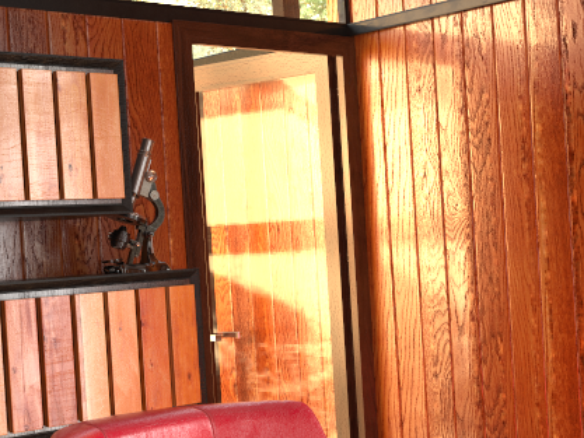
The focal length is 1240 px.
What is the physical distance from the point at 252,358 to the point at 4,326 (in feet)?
5.30

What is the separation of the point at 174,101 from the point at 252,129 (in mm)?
760

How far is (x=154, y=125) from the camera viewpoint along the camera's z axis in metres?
3.59

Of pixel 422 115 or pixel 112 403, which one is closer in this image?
pixel 112 403

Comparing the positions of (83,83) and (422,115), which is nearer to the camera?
(83,83)

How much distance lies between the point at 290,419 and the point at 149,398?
883mm

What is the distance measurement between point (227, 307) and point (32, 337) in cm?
158

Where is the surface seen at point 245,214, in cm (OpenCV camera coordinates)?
(-16, -1, 441)

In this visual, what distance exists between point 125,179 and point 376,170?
1.17 metres

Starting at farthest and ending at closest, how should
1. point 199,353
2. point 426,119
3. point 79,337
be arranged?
point 426,119, point 199,353, point 79,337

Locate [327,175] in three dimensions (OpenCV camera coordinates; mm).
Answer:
(118, -145, 4172)

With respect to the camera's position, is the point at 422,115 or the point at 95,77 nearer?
the point at 95,77

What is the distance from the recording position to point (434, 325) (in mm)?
3922

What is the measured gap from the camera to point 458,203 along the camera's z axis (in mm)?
3836

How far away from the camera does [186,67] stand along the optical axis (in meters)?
3.67

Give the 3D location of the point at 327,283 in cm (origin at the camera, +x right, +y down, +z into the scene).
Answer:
(12, 22, 419)

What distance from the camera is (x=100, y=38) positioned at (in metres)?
3.49

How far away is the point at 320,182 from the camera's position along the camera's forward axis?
4.20 m

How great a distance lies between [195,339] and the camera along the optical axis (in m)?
3.25

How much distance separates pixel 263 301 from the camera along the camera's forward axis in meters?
4.36

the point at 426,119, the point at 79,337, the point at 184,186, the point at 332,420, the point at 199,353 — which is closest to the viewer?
the point at 79,337

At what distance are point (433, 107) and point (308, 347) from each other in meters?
0.95

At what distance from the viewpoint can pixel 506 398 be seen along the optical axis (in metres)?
3.72
